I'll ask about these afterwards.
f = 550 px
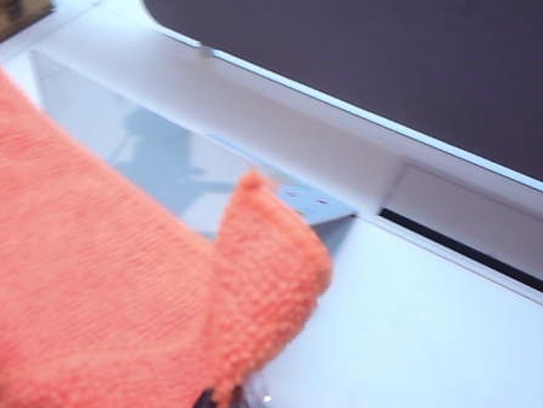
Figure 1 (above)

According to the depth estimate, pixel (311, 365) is 19 inches from the camera.
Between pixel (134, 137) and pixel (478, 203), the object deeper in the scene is pixel (478, 203).
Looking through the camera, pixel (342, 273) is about 21 inches away.
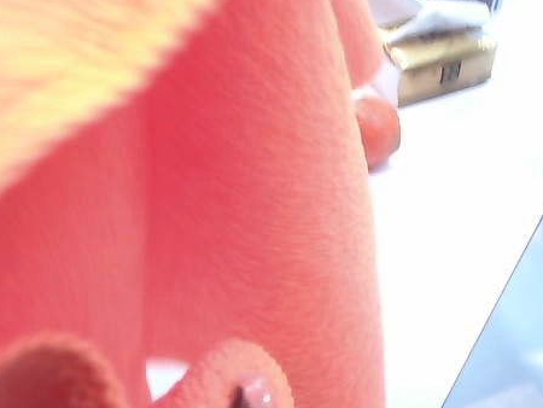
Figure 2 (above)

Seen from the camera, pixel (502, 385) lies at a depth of 12 inches.
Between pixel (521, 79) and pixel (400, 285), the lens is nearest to pixel (400, 285).
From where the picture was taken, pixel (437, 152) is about 24 inches away.
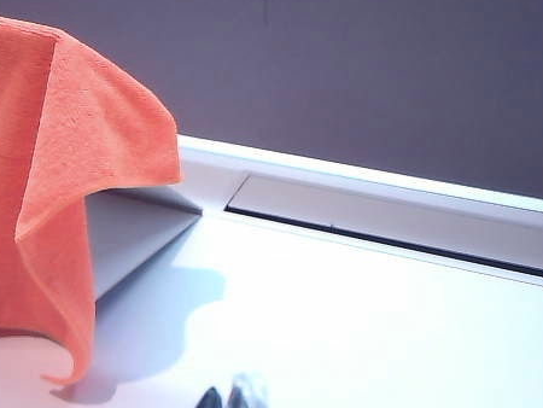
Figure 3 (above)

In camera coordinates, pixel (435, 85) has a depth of 24 inches.
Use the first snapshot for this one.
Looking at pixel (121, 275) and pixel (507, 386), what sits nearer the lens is pixel (121, 275).
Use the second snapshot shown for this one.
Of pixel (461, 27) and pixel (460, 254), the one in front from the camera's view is pixel (460, 254).
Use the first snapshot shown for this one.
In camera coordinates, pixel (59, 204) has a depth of 8 inches.
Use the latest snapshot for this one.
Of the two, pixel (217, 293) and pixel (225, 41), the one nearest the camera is pixel (217, 293).
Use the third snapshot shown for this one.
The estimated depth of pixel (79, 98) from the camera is 13 inches.
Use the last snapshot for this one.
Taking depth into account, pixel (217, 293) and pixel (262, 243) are 4 inches apart.
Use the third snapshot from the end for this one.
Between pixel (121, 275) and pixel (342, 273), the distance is 15 inches.
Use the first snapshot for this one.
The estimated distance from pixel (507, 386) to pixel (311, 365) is 7 inches.
